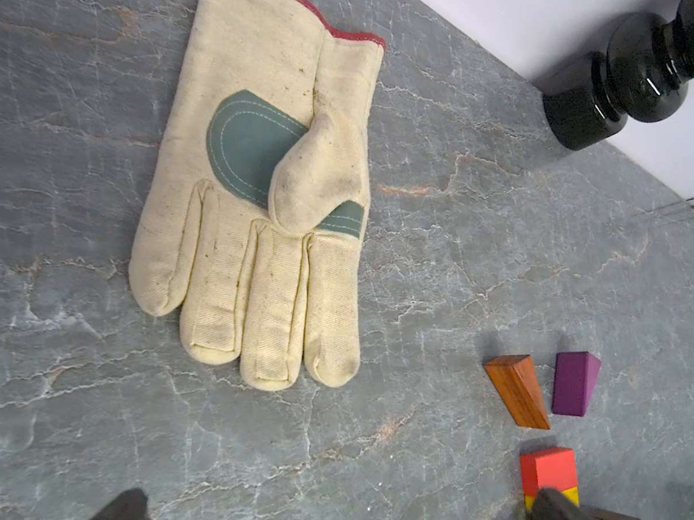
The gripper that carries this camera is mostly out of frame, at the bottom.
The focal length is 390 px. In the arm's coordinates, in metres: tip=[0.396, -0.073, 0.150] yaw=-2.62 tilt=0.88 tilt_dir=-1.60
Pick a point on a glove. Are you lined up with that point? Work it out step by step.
Glove: pixel (252, 227)
Going straight down, the gripper lands at: (196, 449)
Error right in the picture ≈ 0.018 m
Error up in the picture ≈ 0.114 m
Picture right, in the arm's axes = (cos(yaw), sin(yaw)) = (cos(-2.62), sin(-2.62)) = (-0.867, -0.498)
Picture up, in the arm's axes = (-sin(yaw), cos(yaw)) = (0.498, -0.867)
Move = error right * picture right + error up * picture up = 0.018 * (-0.867, -0.498) + 0.114 * (0.498, -0.867) = (0.041, -0.108) m
New position = tip + move = (0.396, -0.073) + (0.041, -0.108) = (0.437, -0.181) m
Length of the move = sqrt(0.041^2 + (-0.108)^2) = 0.116 m
Lined up (within 0.02 m)? 0.116 >= 0.02, so no
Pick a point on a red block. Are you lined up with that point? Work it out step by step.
Red block: pixel (549, 470)
Going straight down, the gripper lands at: (196, 449)
Error right in the picture ≈ 0.291 m
Error up in the picture ≈ -0.033 m
Picture right, in the arm's axes = (cos(yaw), sin(yaw)) = (cos(-2.62), sin(-2.62)) = (-0.867, -0.498)
Picture up, in the arm's axes = (-sin(yaw), cos(yaw)) = (0.498, -0.867)
Move = error right * picture right + error up * picture up = 0.291 * (-0.867, -0.498) + (-0.033) * (0.498, -0.867) = (-0.269, -0.116) m
New position = tip + move = (0.396, -0.073) + (-0.269, -0.116) = (0.127, -0.189) m
Length of the move = sqrt((-0.269)^2 + (-0.116)^2) = 0.293 m
Lined up (within 0.02 m)? 0.293 >= 0.02, so no
